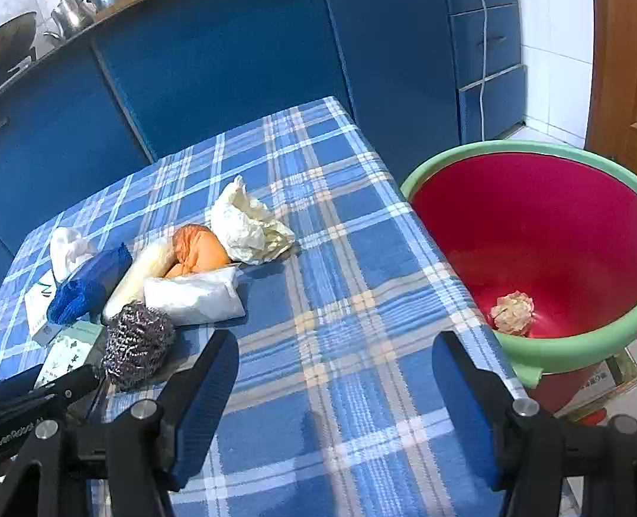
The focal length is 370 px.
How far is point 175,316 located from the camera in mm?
227

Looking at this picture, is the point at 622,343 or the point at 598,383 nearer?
the point at 622,343

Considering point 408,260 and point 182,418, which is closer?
point 182,418

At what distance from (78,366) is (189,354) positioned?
0.288 feet

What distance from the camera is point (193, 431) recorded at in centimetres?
7.8

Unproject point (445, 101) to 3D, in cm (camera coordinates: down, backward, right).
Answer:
(-46.4, -95.3, 37.2)

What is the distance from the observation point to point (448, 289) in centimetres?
20.1

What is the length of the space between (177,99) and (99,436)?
0.675 meters

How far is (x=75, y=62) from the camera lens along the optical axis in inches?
18.39

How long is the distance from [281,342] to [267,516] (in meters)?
0.102

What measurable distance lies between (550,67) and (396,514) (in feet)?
4.499

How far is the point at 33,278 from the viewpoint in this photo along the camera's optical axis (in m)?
0.374

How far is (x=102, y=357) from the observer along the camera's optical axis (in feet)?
0.741

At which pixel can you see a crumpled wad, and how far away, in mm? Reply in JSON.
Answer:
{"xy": [513, 313], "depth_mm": 421}

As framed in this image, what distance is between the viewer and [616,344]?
16.2cm

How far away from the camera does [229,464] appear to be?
166 mm

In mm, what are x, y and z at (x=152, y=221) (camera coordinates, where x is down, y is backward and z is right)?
(-38, -360, -178)

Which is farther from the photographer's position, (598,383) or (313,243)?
(598,383)
